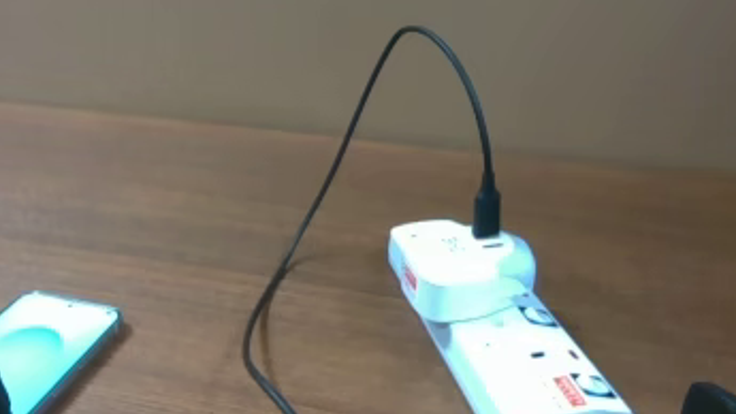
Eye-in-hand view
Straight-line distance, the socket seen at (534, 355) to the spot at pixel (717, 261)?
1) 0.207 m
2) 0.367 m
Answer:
1
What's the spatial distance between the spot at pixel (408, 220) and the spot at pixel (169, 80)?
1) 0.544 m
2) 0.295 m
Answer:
2
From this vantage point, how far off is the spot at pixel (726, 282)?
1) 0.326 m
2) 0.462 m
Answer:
2
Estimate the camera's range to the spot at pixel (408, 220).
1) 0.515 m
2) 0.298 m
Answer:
1
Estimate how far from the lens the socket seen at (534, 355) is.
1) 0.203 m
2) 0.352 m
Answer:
2
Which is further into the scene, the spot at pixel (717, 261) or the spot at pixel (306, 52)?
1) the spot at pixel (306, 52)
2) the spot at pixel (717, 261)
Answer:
1
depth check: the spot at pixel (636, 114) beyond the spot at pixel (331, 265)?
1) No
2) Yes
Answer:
2
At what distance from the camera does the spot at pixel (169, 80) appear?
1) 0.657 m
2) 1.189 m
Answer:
1
